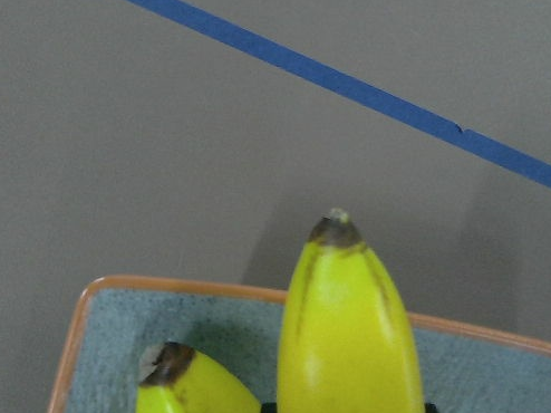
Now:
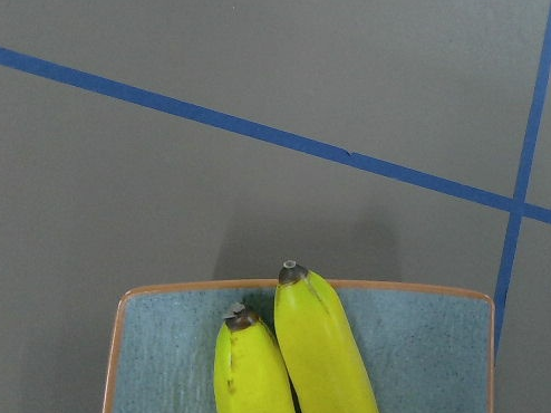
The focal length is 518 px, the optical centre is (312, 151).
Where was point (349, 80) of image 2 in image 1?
[475, 26]
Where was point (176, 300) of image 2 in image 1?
[171, 306]
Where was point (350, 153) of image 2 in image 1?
[463, 130]
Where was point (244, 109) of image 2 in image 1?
[320, 48]
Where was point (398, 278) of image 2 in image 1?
[511, 322]
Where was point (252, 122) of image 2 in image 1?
[328, 67]
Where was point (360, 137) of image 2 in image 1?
[481, 109]
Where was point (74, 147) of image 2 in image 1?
[83, 69]
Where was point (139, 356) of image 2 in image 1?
[105, 381]
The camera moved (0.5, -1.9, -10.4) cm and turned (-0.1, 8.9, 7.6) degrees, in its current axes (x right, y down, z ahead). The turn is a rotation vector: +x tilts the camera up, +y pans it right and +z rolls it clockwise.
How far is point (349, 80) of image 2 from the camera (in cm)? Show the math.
Same point in image 1: (475, 26)
Lens distortion: small
Without the rotation = (475, 26) rotated by (0.1, -8.9, -7.6) degrees = (373, 15)
Shift in y = 15 - 80 = -65 px
Pixels from centre = 15 - 151 = -136 px
Depth = (focal length * move down - pixels from centre * move ahead) / shift = (518 * (-1.9) - (-136) * (-10.4)) / (-65) = (-984.2 - 1414.4) / (-65) = -2398.6 / (-65) = 36.9 cm
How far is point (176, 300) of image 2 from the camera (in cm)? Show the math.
Same point in image 1: (171, 306)
Lens distortion: small
Without the rotation = (171, 306) rotated by (0.1, -8.9, -7.6) degrees = (104, 337)
Shift in x = 104 - 176 = -72 px
Pixels from centre = 104 - 312 = -208 px
Depth = (focal length * move right - pixels from centre * move ahead) / shift = (518 * 0.5 - (-208) * (-10.4)) / (-72) = (259 - 2163.2) / (-72) = -1904.2 / (-72) = 26.4 cm
